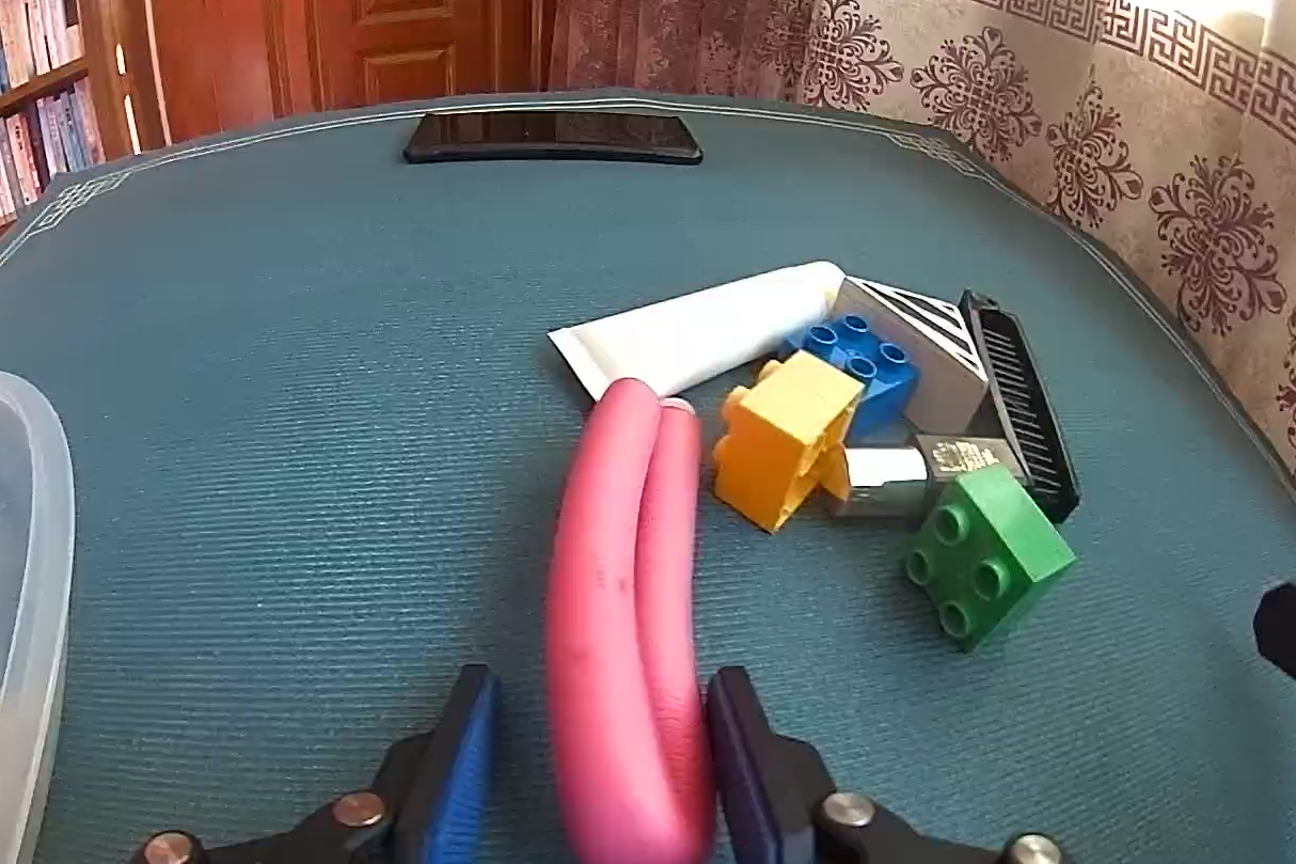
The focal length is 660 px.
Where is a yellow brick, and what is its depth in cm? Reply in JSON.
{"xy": [786, 451], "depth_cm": 14.1}
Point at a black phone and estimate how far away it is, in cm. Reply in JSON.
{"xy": [551, 138], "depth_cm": 32.0}
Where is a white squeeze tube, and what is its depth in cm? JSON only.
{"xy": [700, 328], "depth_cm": 18.6}
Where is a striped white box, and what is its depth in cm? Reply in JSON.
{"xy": [935, 344], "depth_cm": 17.1}
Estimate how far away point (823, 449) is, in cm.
15.5
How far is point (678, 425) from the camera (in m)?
0.15
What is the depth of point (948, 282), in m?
0.26
